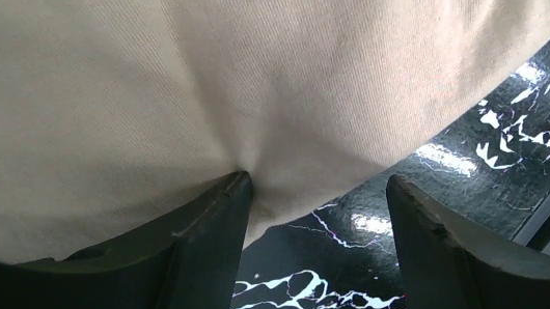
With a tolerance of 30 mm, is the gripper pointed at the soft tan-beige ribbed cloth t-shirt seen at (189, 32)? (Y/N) N
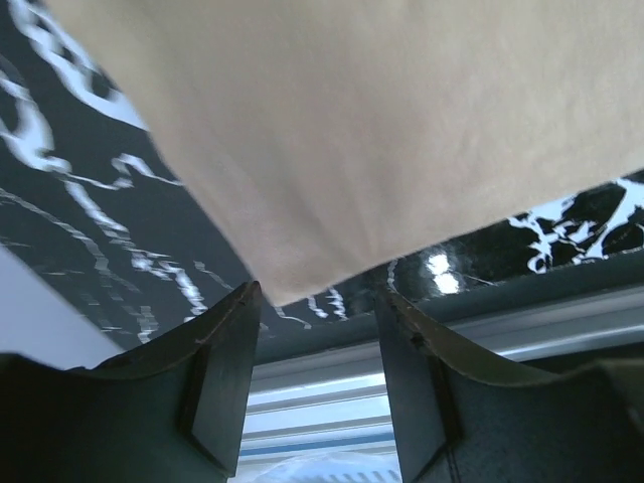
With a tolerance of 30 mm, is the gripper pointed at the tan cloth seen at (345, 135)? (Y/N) N
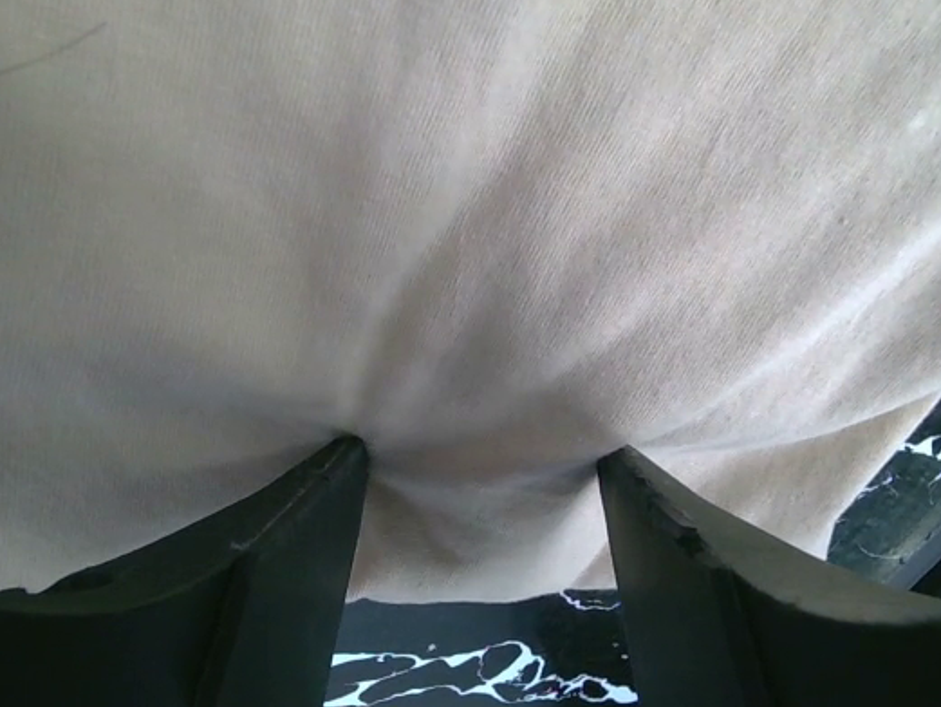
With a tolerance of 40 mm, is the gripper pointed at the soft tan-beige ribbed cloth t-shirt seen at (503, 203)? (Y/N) N
